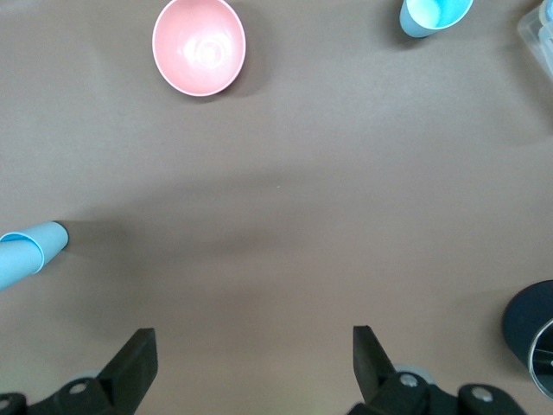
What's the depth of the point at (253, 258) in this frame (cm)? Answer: The camera is 58.6cm from the point at (253, 258).
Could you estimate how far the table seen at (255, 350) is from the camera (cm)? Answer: Maybe 63.2cm.
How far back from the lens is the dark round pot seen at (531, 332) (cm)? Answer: The depth is 48.3cm.
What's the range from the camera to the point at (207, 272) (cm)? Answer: It's roughly 60.4cm from the lens.
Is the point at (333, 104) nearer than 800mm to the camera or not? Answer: Yes
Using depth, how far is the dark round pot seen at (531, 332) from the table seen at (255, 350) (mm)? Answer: About 448mm.
